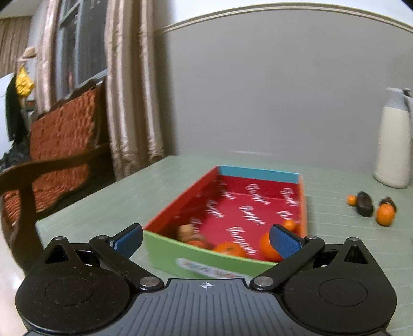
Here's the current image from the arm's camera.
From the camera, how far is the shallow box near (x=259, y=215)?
311 mm.
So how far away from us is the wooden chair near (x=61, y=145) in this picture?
917 mm.
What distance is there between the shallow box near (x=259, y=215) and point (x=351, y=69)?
527 mm.
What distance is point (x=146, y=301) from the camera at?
48 mm.
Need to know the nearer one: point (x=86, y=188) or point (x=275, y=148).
Point (x=275, y=148).
